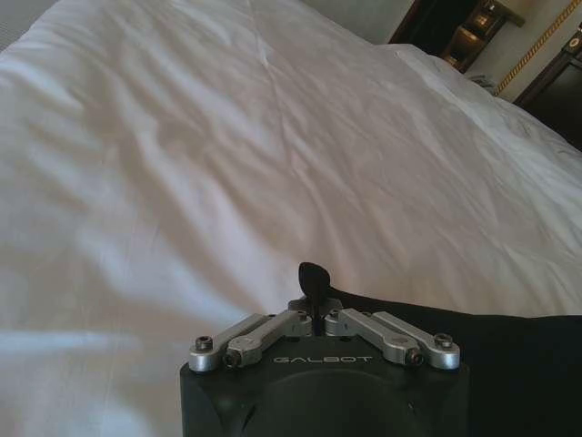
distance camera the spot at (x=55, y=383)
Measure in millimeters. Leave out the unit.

165

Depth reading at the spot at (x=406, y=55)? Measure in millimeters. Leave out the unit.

1583

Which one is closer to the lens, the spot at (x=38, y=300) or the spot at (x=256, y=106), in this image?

spot at (x=38, y=300)

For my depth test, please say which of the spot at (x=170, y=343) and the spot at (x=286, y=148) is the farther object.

spot at (x=286, y=148)

